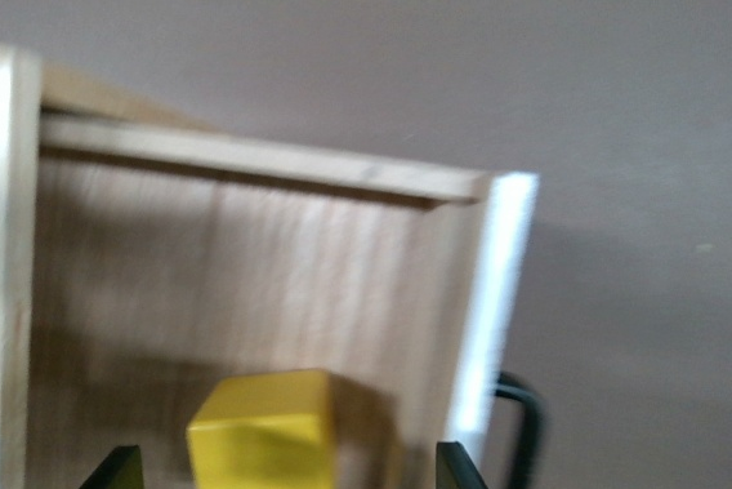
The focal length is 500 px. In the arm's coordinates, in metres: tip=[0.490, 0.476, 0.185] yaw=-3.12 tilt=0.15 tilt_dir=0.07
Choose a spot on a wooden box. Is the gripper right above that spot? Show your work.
Wooden box: pixel (192, 256)
Where the gripper would land: (291, 448)
Offset right in the image ≈ -0.050 m
Offset up in the image ≈ 0.060 m
Image right, in the arm's axes = (cos(yaw), sin(yaw)) = (cos(-3.12), sin(-3.12)) = (-1.000, -0.022)
Image up, in the arm's axes = (-sin(yaw), cos(yaw)) = (0.022, -1.000)
Move = offset right × image right + offset up × image up = -0.050 × (-1.000, -0.022) + 0.060 × (0.022, -1.000) = (0.051, -0.059) m
Goal = tip + move = (0.490, 0.476) + (0.051, -0.059) = (0.541, 0.417) m
Distance to move = √(0.051² + (-0.059)²) = 0.078 m
Lined up (within 0.02 m)? 0.078 ≥ 0.02, so no
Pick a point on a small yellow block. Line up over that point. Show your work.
Small yellow block: pixel (260, 435)
Where the gripper would land: (291, 448)
Offset right in the image ≈ -0.010 m
Offset up in the image ≈ 0.004 m
Image right, in the arm's axes = (cos(yaw), sin(yaw)) = (cos(-3.12), sin(-3.12)) = (-1.000, -0.022)
Image up, in the arm's axes = (-sin(yaw), cos(yaw)) = (0.022, -1.000)
Move = offset right × image right + offset up × image up = -0.010 × (-1.000, -0.022) + 0.004 × (0.022, -1.000) = (0.010, -0.004) m
Goal = tip + move = (0.490, 0.476) + (0.010, -0.004) = (0.500, 0.472) m
Distance to move = √(0.010² + (-0.004)²) = 0.011 m
Lined up to begin with (within 0.02 m)? 0.011 < 0.02, so yes
